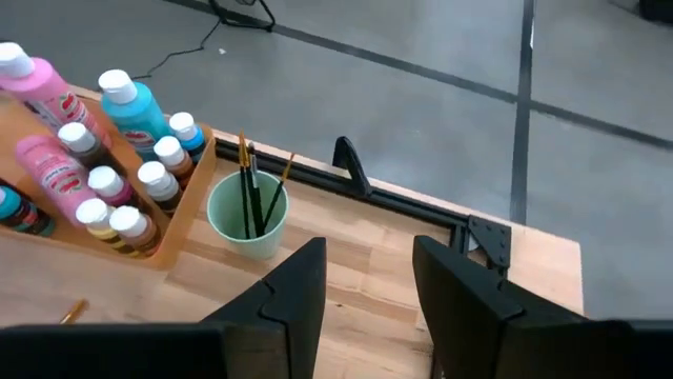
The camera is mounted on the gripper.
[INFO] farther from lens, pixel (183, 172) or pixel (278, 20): Pixel (278, 20).
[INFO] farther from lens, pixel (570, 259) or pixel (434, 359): Pixel (570, 259).
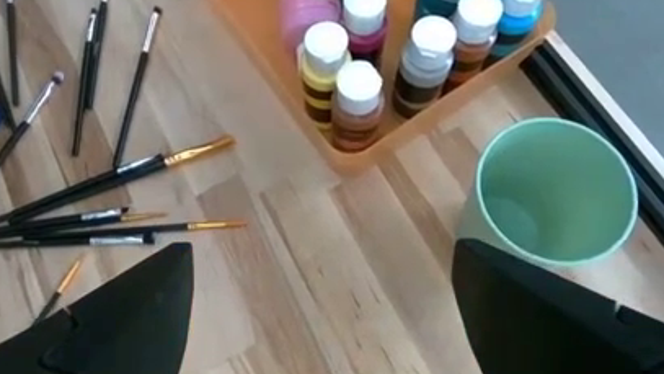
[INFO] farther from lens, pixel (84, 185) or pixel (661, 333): Pixel (84, 185).
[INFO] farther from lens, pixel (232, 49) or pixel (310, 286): Pixel (232, 49).
